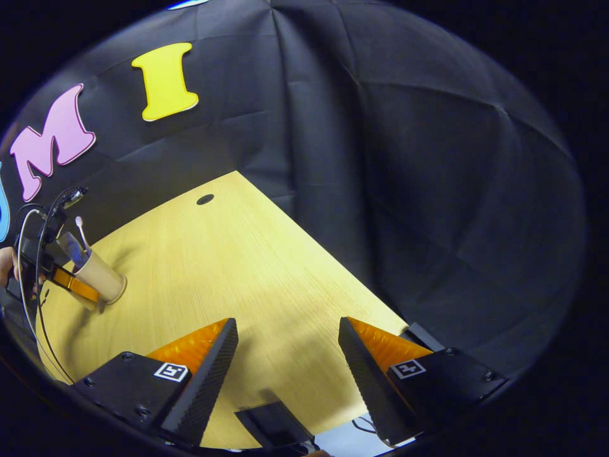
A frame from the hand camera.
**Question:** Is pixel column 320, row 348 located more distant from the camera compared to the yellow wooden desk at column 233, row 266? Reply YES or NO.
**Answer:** NO

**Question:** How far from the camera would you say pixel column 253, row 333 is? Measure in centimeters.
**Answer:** About 19.9 centimeters.

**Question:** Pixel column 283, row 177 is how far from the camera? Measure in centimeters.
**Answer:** Somewhere near 67.9 centimeters.

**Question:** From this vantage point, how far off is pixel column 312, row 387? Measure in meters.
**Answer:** I'd estimate 0.140 meters.

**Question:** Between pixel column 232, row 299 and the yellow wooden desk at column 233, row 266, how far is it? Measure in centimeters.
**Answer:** Close to 6.7 centimeters.

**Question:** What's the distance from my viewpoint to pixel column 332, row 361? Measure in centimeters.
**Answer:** 16.2 centimeters.

